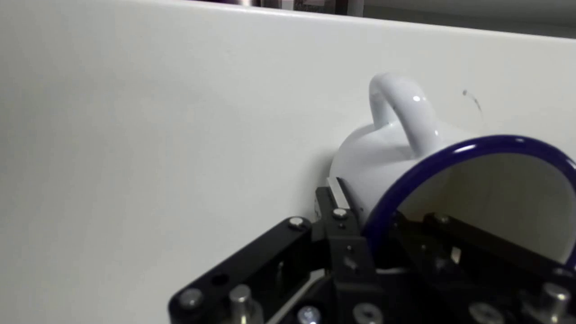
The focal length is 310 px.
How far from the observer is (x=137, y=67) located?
0.161 m

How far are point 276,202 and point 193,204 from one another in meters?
0.050

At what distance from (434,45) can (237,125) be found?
13.0 cm

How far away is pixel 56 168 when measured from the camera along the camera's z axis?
6.51 inches

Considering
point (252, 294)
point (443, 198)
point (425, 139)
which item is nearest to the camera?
point (252, 294)

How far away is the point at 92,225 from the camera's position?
0.576 ft

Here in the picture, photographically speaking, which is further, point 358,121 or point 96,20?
point 358,121

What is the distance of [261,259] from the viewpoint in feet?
0.322

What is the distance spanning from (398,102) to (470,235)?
0.056 meters

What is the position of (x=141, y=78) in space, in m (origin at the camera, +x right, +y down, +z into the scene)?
(-0.075, -0.044, 0.163)

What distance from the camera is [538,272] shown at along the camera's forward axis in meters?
0.091

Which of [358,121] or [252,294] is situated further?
[358,121]

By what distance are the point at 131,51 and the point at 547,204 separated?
0.216 metres

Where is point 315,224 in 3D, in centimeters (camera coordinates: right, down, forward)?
(1.3, 2.6, 12.6)

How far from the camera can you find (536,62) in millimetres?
206

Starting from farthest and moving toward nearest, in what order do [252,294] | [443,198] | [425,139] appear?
[443,198] → [425,139] → [252,294]

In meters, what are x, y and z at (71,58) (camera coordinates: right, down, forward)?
(-0.107, -0.052, 0.155)

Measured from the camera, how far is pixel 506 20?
0.418m

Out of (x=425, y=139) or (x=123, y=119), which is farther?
(x=123, y=119)

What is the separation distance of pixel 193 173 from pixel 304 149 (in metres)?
0.068

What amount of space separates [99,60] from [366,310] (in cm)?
16.6

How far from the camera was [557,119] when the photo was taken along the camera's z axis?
8.58 inches

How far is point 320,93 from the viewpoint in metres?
0.183
